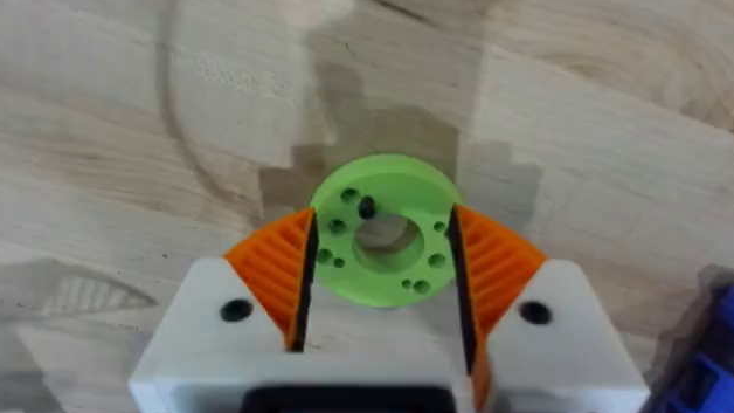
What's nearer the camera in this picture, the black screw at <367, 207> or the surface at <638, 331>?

the black screw at <367, 207>

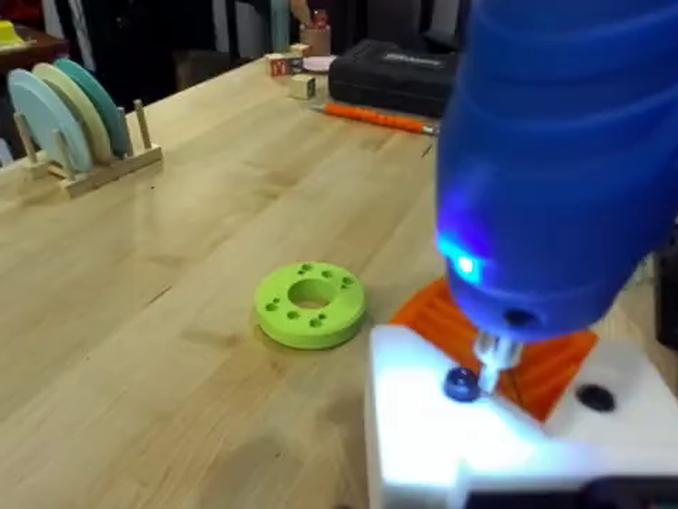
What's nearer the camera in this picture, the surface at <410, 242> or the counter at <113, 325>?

the counter at <113, 325>

